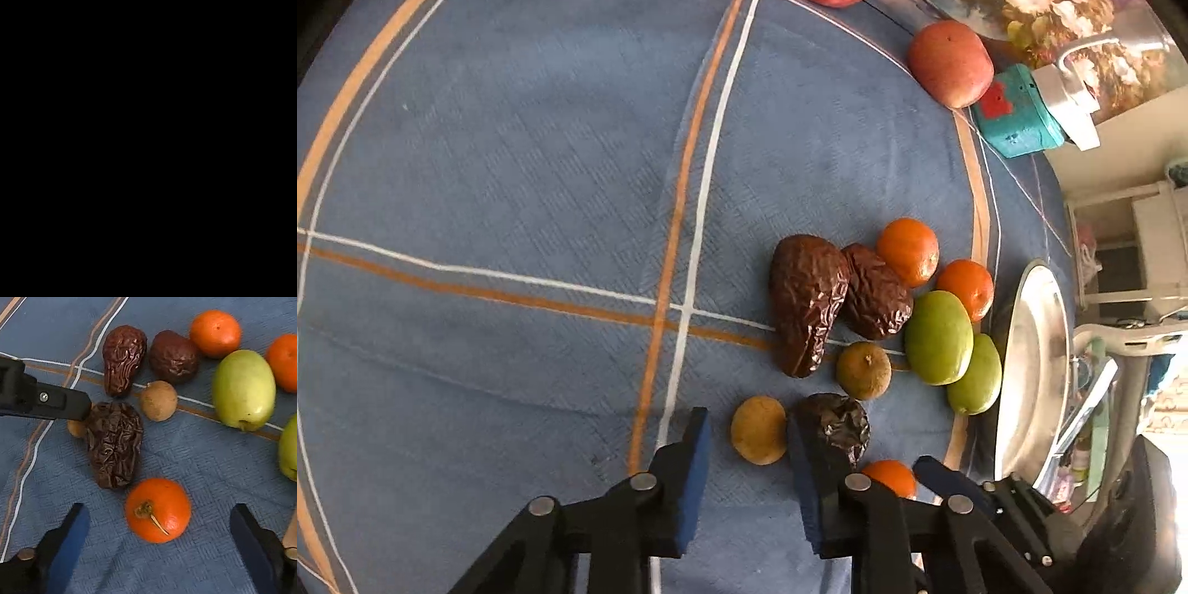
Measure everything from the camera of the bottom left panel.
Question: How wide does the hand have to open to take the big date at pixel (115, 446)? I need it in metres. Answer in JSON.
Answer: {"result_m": 0.033}

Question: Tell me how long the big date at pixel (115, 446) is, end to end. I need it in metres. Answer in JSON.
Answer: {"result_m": 0.053}

